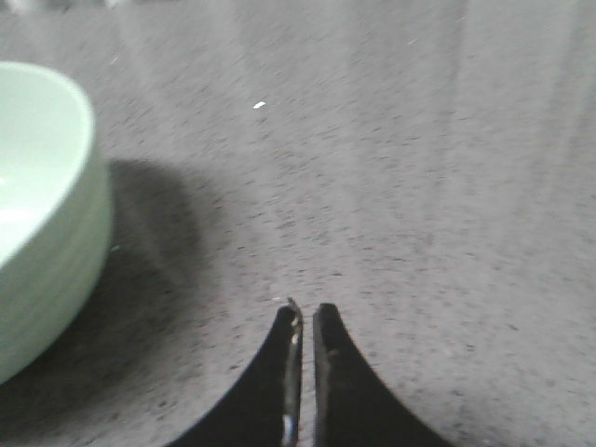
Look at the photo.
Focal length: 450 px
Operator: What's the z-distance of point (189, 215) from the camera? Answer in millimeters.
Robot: Roughly 294 millimeters from the viewpoint.
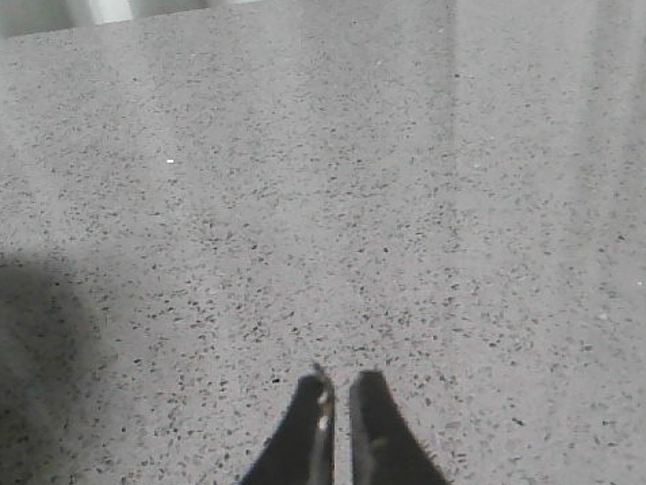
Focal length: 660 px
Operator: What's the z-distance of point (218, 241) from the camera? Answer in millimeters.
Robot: Roughly 329 millimeters from the viewpoint.
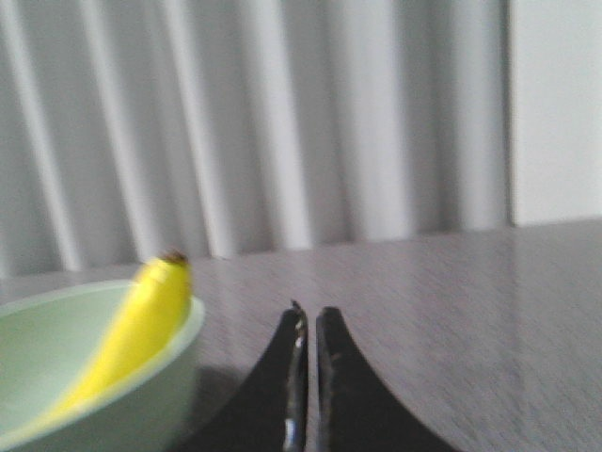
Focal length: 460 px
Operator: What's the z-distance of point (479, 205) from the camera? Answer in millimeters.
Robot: Roughly 660 millimeters from the viewpoint.
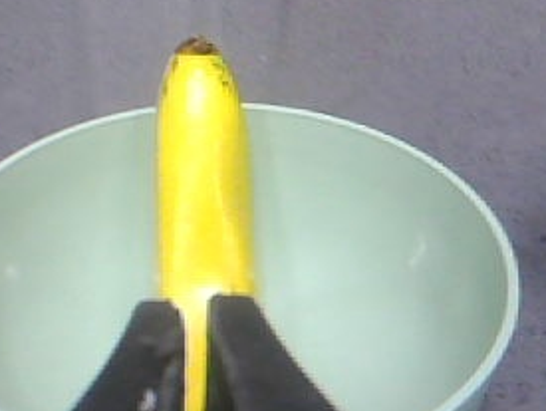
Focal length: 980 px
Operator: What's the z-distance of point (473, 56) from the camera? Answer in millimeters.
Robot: Roughly 667 millimeters from the viewpoint.
